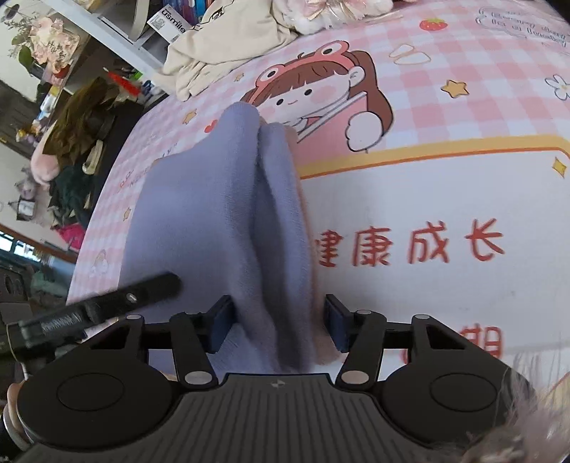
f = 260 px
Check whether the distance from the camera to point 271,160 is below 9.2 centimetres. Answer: No
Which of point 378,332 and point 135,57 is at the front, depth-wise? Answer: Point 378,332
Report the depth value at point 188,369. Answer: ~6 centimetres
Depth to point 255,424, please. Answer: ~4 centimetres
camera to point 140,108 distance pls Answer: ~66 centimetres
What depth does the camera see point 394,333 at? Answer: ~8 centimetres
